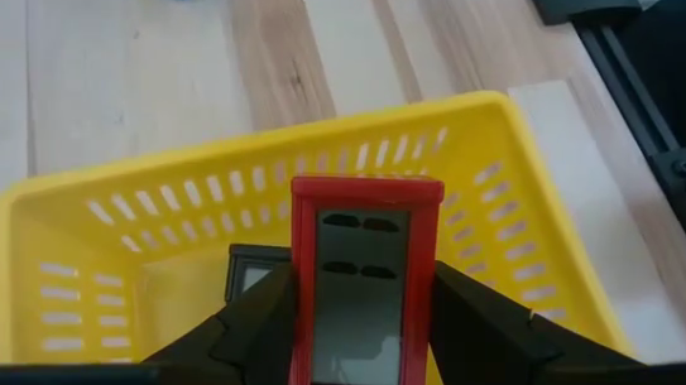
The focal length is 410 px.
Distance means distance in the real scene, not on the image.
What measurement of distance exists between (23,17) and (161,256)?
5.63 inches

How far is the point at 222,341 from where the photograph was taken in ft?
0.204

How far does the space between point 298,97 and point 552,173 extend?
0.125 m

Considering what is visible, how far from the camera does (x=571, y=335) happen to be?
66 millimetres

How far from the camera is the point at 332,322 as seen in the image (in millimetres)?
101

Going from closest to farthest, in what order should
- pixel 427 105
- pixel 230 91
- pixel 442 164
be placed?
pixel 427 105
pixel 442 164
pixel 230 91

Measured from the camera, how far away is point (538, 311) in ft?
0.434

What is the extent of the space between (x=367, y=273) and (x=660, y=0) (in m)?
0.265

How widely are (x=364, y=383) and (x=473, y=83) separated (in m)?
0.160

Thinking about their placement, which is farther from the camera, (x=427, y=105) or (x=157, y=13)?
(x=157, y=13)

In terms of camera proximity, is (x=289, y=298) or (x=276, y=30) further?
(x=276, y=30)

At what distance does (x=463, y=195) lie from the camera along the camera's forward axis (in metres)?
0.158

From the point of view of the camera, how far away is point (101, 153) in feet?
0.564

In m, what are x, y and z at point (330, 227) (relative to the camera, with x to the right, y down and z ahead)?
(-0.003, 0.009, 0.098)

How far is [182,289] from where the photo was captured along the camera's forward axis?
156 millimetres

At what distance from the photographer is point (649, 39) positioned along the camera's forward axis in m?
0.234

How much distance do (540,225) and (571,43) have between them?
0.152 metres

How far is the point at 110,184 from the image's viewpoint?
0.111 m

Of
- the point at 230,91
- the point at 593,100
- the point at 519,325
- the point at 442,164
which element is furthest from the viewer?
the point at 593,100

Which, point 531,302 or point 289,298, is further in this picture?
point 531,302

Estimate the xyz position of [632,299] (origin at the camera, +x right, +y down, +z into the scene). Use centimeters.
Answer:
(12.5, 4.7, 17.9)

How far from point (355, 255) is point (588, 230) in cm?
14.1

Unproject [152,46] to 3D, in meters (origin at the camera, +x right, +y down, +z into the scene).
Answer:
(-0.092, -0.071, 0.195)
